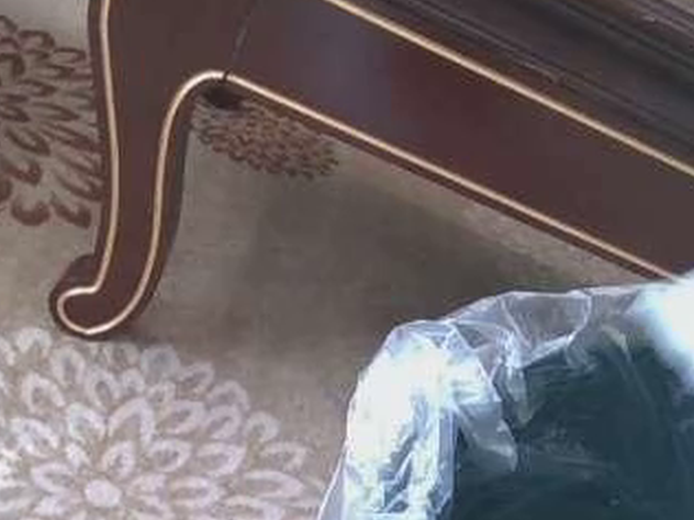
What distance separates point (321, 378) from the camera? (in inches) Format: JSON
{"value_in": 37.7}

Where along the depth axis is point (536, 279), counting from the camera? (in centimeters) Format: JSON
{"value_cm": 137.8}

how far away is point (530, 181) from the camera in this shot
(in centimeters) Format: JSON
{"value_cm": 72.8}

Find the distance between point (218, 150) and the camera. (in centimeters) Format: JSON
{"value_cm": 129.8}

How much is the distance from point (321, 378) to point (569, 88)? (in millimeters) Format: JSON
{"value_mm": 425}

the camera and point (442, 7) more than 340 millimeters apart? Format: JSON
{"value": true}

